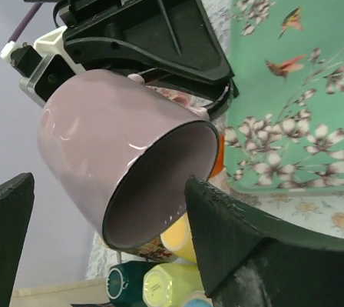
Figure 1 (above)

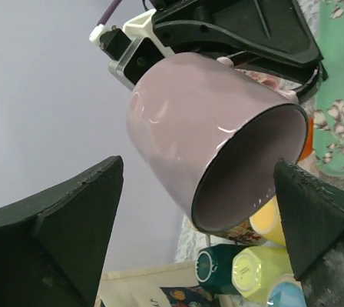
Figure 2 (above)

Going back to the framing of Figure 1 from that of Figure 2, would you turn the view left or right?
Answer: right
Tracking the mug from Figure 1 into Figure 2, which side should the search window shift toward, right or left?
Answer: right
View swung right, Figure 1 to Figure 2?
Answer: no
